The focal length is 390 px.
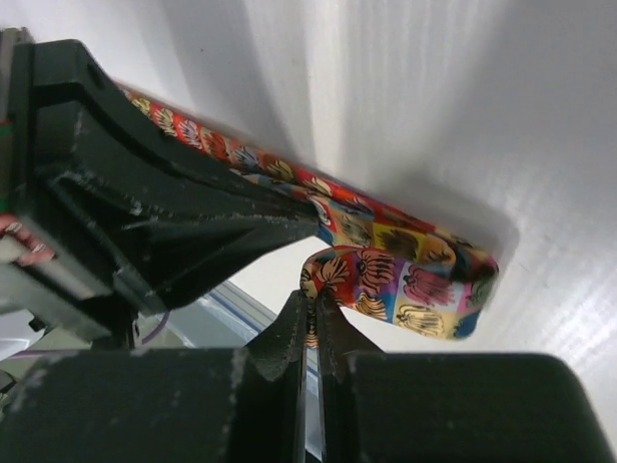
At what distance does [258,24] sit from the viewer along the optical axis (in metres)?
0.15

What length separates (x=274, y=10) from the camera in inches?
5.69

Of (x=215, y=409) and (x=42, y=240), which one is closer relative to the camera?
(x=215, y=409)

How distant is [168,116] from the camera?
0.23 m

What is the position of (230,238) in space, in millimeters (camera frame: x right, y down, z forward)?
(-34, 4, 170)

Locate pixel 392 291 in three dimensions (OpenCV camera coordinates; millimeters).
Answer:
(31, 23, 143)

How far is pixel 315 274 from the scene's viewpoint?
0.477ft

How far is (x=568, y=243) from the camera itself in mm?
120

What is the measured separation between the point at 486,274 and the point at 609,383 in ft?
0.24

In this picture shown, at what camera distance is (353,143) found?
15.7 cm

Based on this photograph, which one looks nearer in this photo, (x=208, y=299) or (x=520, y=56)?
(x=520, y=56)

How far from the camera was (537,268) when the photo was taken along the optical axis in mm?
135

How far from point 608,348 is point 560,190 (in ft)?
0.23

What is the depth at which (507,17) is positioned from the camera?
0.10m

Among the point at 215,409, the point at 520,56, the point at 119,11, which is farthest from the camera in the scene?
the point at 119,11

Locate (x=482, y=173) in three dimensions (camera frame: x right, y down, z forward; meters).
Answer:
(0.057, -0.018, 0.124)

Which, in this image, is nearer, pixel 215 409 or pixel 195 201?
pixel 215 409

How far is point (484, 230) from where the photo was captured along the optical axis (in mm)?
139

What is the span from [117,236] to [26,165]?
0.122ft

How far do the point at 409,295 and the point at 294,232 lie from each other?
0.07 metres

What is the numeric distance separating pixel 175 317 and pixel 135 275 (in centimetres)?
67.6

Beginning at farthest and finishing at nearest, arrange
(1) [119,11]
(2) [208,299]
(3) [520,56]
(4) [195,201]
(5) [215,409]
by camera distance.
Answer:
(2) [208,299]
(1) [119,11]
(4) [195,201]
(3) [520,56]
(5) [215,409]

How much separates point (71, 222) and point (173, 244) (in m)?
0.05
